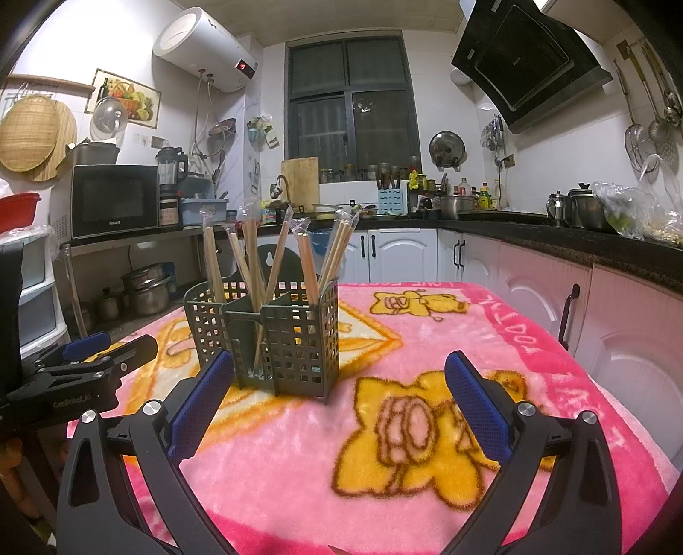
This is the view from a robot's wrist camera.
Q1. Which is the far one, the blanket at <427, 342> or the surface at <504, 286>?
A1. The surface at <504, 286>

Q2. Estimate how far from the lens the dark counter at <555, 239> is. Use centimeters. Round it.
A2. 34 cm

Q3. I want to know how far the chopsticks at <307, 261> is from the camera. Use centimeters. Round it.
A3. 21 cm

Q4. the depth at the surface at <268, 404> (centimeters)? Round it.
A4. 26 cm

Q5. Looking at this photo, is the surface at <457, 437> or the surface at <129, 392> farther from where the picture was taken?
A5. The surface at <129, 392>

Q6. How far from the camera would you say the surface at <357, 427> is (centimeters)? Round it.
A6. 22 cm

Q7. What is the direct line distance between the dark counter at <555, 239> and the chopsticks at <307, 261> (centimeters)? Round it.
A7. 43 cm

Q8. Tell me the distance between the camera and the surface at <496, 276>. Use centimeters. Round it.
A8. 68 cm

